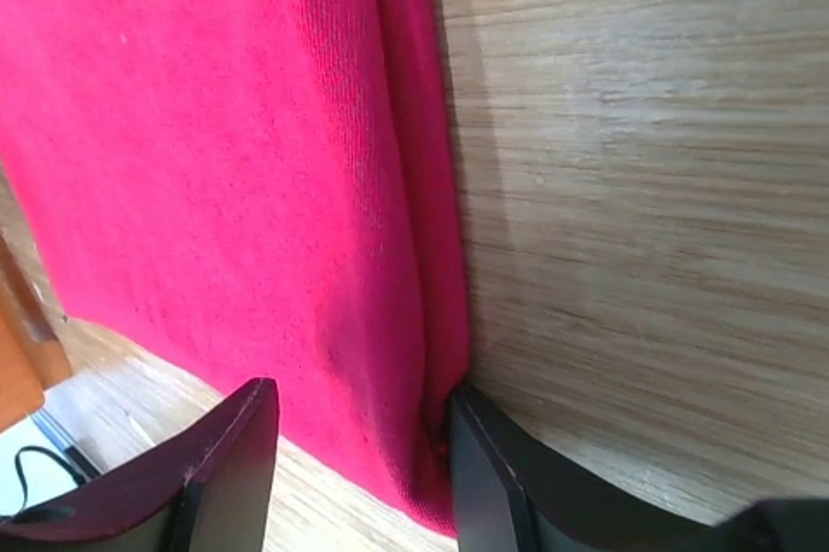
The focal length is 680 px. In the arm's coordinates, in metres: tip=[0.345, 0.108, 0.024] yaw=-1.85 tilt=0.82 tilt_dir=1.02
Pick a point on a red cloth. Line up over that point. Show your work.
Red cloth: pixel (208, 80)
Spot straight below the gripper: (359, 395)
Gap right in the image ≈ -0.050 m
Gap up in the image ≈ 0.056 m
Image right, in the arm's axes = (cos(yaw), sin(yaw)) = (cos(-1.85), sin(-1.85)) = (-0.276, -0.961)
Image up, in the arm's axes = (-sin(yaw), cos(yaw)) = (0.961, -0.276)
Move = gap right * image right + gap up * image up = -0.050 * (-0.276, -0.961) + 0.056 * (0.961, -0.276) = (0.068, 0.033) m
Target = tip + move = (0.345, 0.108) + (0.068, 0.033) = (0.413, 0.141) m
Length of the move = sqrt(0.068^2 + 0.033^2) = 0.076 m
Already lined up (within 0.02 m)? 0.076 >= 0.02, so no
